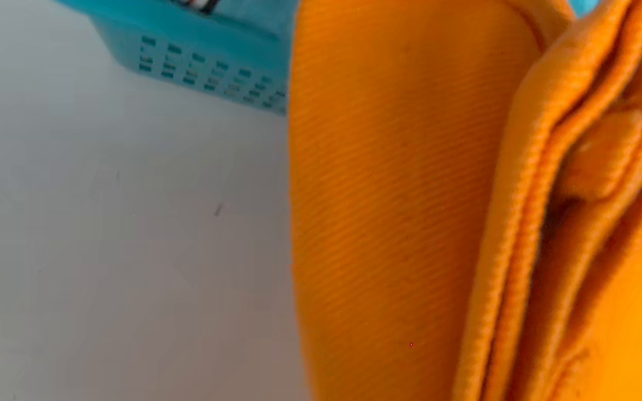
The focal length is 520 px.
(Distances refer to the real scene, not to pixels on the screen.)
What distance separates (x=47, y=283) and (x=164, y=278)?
4.9 centimetres

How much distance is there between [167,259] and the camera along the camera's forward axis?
28.6cm

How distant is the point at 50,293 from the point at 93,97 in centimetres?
9.5

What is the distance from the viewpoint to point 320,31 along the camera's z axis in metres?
0.097

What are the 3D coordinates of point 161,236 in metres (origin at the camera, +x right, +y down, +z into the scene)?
(-0.079, 0.018, 0.288)

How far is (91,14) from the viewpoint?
20.7cm

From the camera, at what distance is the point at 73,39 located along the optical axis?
29.9 centimetres

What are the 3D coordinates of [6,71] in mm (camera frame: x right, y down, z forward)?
(-147, -57, 285)

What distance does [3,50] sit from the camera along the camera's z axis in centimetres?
28.7

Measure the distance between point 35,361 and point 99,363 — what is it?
0.025 m

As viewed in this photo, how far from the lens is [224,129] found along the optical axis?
315 mm

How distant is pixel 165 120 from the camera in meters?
0.304

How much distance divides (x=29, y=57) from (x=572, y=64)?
0.936 ft

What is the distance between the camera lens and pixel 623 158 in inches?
2.75

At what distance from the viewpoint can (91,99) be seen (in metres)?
0.295

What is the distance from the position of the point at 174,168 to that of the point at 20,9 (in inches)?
3.98

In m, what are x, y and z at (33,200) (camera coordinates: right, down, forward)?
(-0.131, 0.001, 0.274)
